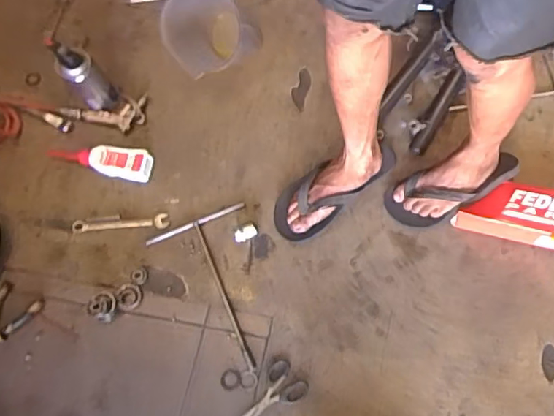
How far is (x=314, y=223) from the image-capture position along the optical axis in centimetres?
103.4

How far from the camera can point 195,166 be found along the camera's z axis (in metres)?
1.171

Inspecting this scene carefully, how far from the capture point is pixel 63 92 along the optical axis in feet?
4.423

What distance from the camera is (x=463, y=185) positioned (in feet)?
3.238

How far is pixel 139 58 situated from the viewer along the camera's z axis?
1.308 m

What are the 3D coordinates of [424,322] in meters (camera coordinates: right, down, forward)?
(0.291, 0.226, 0.969)

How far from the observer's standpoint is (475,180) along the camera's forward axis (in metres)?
0.989

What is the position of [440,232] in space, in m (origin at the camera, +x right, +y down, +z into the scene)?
(0.339, 0.049, 1.022)

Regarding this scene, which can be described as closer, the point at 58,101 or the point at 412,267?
the point at 412,267

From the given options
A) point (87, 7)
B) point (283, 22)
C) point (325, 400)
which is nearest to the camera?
point (325, 400)

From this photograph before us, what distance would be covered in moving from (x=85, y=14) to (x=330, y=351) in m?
1.008

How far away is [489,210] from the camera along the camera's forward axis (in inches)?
38.50

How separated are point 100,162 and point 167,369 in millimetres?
448

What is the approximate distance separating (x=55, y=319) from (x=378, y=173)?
721 millimetres

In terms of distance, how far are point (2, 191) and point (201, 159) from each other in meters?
0.441

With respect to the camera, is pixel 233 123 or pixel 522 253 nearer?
pixel 522 253

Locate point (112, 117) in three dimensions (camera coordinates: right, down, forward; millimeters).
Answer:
(-343, -193, 1240)

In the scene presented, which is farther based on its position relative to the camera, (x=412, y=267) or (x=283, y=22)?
(x=283, y=22)

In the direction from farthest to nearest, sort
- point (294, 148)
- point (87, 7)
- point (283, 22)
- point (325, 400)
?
point (87, 7) → point (283, 22) → point (294, 148) → point (325, 400)

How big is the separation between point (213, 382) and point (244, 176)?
0.423m

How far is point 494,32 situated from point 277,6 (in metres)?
0.827

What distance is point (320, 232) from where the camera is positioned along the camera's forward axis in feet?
3.483

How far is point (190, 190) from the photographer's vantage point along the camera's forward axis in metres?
1.157
